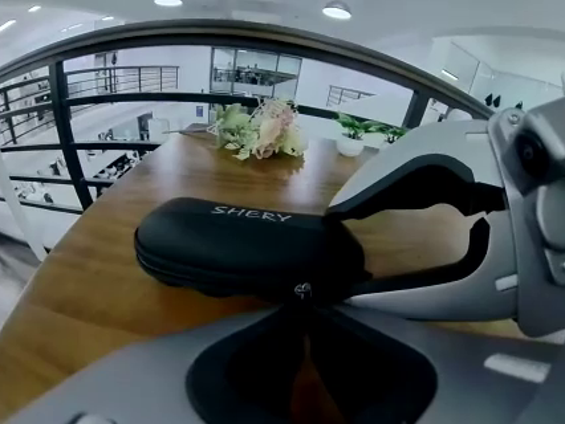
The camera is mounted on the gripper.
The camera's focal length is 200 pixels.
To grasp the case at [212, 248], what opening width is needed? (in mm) It measures about 51 millimetres.
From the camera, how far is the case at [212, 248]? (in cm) Close to 10.6 centimetres.
